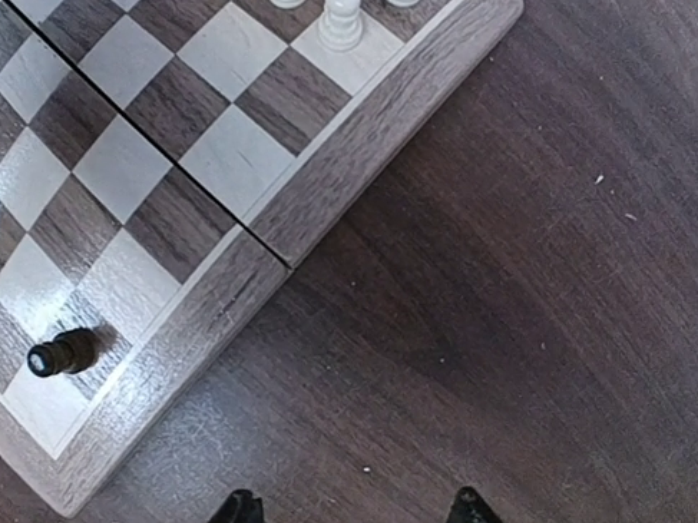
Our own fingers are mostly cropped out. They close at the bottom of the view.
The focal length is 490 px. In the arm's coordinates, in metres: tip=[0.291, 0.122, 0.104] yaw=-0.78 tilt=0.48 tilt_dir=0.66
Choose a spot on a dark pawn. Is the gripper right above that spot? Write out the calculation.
Dark pawn: at (70, 354)
Going straight down, the gripper lands at: (338, 403)
Error right in the picture ~ -0.092 m
Error up in the picture ~ 0.025 m
Picture right, in the arm's axes = (cos(yaw), sin(yaw)) = (cos(-0.78), sin(-0.78)) = (0.711, -0.703)
Picture up, in the arm's axes = (-sin(yaw), cos(yaw)) = (0.703, 0.711)
Move = error right * picture right + error up * picture up = -0.092 * (0.711, -0.703) + 0.025 * (0.703, 0.711) = (-0.048, 0.082) m
Goal = tip + move = (0.291, 0.122) + (-0.048, 0.082) = (0.243, 0.204) m
Length of the move = sqrt((-0.048)**2 + 0.082**2) = 0.095 m
Lined up (within 0.02 m)? 0.095 >= 0.02, so no
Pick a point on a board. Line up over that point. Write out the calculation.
Board: at (128, 141)
Going straight down, the gripper lands at: (338, 403)
Error right in the picture ~ -0.075 m
Error up in the picture ~ 0.100 m
Picture right, in the arm's axes = (cos(yaw), sin(yaw)) = (cos(-0.78), sin(-0.78)) = (0.711, -0.703)
Picture up, in the arm's axes = (-sin(yaw), cos(yaw)) = (0.703, 0.711)
Move = error right * picture right + error up * picture up = -0.075 * (0.711, -0.703) + 0.100 * (0.703, 0.711) = (0.017, 0.124) m
Goal = tip + move = (0.291, 0.122) + (0.017, 0.124) = (0.308, 0.246) m
Length of the move = sqrt(0.017**2 + 0.124**2) = 0.125 m
Lined up before the move (within 0.02 m)? 0.125 >= 0.02, so no
